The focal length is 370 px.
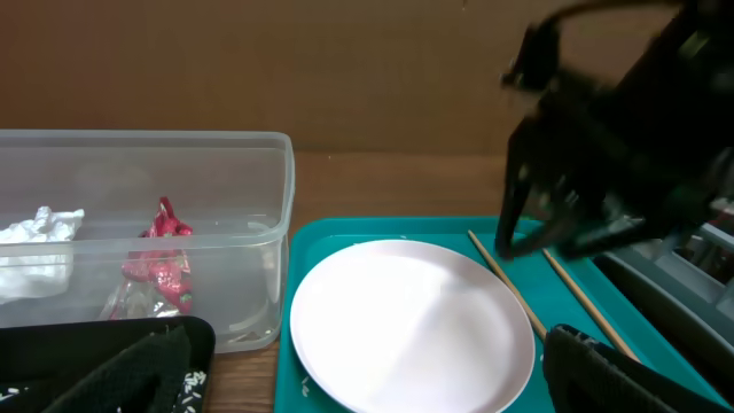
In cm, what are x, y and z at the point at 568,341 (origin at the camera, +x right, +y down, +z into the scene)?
(4.6, 3.1, 8.5)

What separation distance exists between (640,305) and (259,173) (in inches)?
15.35

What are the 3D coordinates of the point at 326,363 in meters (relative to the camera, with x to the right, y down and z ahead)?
(-0.030, 0.110, 0.264)

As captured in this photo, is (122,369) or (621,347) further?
(621,347)

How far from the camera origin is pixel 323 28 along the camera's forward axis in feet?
1.706

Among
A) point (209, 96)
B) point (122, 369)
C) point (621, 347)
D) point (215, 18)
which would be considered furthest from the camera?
point (209, 96)

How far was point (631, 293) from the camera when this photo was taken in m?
0.351

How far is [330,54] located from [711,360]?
0.535 m

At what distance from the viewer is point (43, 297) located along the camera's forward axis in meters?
0.226

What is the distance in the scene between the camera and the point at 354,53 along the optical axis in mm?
542

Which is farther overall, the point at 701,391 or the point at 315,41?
the point at 315,41

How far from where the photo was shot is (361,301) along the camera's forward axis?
321 mm

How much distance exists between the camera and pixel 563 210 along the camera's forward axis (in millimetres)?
194

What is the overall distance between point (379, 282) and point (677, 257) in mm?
258

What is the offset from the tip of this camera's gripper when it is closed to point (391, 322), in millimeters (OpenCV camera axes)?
(20, 60, 208)

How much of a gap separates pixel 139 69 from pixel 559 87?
21.78 inches

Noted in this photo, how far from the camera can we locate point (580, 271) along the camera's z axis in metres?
0.378

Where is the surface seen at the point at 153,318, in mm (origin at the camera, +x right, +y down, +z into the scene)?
(-145, 74, 249)

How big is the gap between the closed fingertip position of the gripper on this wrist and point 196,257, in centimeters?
16.9

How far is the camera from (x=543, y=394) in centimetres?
26.2

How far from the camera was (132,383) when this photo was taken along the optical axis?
73 millimetres

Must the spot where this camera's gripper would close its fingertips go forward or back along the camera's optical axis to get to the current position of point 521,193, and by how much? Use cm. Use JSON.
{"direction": "forward", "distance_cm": 12.8}

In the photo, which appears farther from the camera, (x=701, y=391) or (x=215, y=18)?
(x=215, y=18)

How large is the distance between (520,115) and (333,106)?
0.310 m

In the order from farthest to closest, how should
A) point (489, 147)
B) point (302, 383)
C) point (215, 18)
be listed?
point (489, 147) → point (215, 18) → point (302, 383)

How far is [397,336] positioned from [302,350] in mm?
77

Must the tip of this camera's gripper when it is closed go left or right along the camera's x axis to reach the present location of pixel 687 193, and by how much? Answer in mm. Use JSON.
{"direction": "right", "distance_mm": 152}
